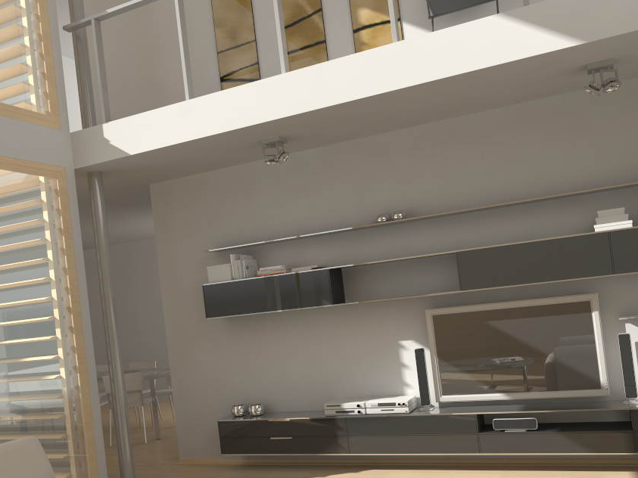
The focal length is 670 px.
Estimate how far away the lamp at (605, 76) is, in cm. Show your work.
Opposite edges: (584, 86), (620, 86)
Real size ≈ 22.6 cm
Size in the image = 620 − 584 = 36 px
Depth = focal length × real size / size in the image = 670 × 22.6 / 36 = 420.6 cm
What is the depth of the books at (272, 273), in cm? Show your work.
Opposite edges: (257, 274), (291, 271)
Real size ≈ 29.3 cm
Size in the image = √((291 − 257)² + (274 − 271)²) = 34 px
Depth = focal length × real size / size in the image = 670 × 29.3 / 34 = 577.4 cm
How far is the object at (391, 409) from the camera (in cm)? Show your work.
Opposite edges: (365, 412), (417, 406)
Real size ≈ 41.6 cm
Size in the image = √((417 − 365)² + (412 − 406)²) = 52 px
Depth = focal length × real size / size in the image = 670 × 41.6 / 52 = 536.0 cm
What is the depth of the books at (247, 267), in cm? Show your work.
Opposite edges: (248, 255), (248, 278)
Real size ≈ 20.3 cm
Size in the image = 278 − 255 = 23 px
Depth = focal length × real size / size in the image = 670 × 20.3 / 23 = 591.3 cm
